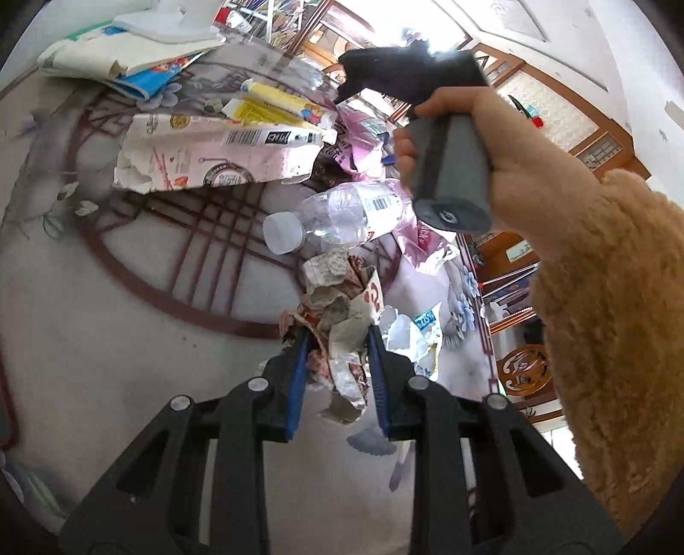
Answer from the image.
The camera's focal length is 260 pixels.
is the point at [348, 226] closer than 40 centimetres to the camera Yes.
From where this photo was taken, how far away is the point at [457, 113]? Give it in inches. 5.0 inches.
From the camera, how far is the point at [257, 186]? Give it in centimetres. 23.3 centimetres.
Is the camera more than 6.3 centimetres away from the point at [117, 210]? Yes.
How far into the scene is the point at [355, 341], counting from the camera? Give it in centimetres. 11.8 centimetres.
